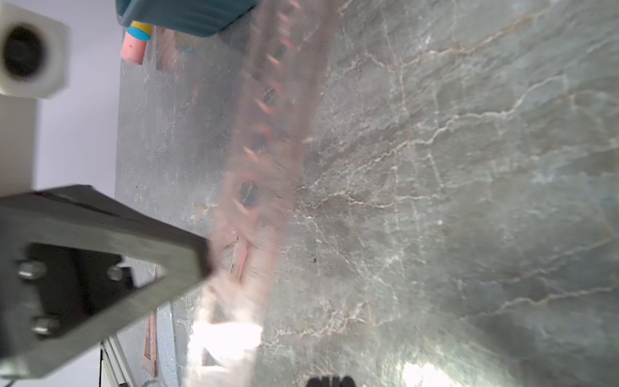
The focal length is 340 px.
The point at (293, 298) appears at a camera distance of 185 mm.
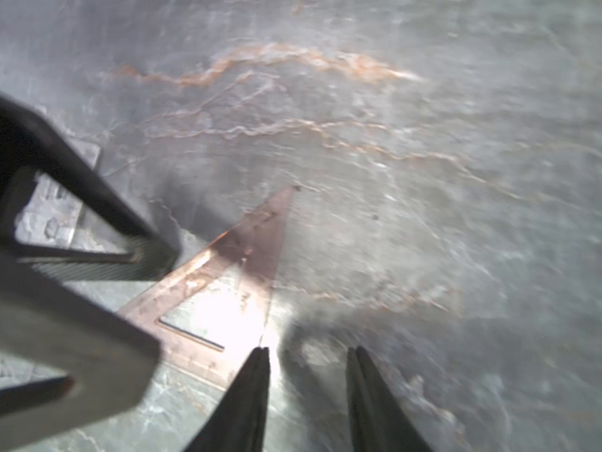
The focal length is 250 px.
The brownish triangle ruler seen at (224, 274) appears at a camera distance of 118 mm.
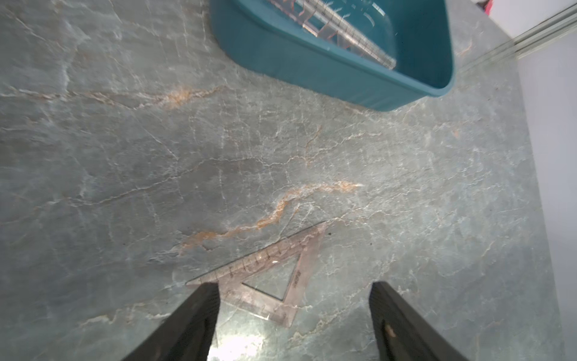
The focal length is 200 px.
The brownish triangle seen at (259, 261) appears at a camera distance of 160 mm.
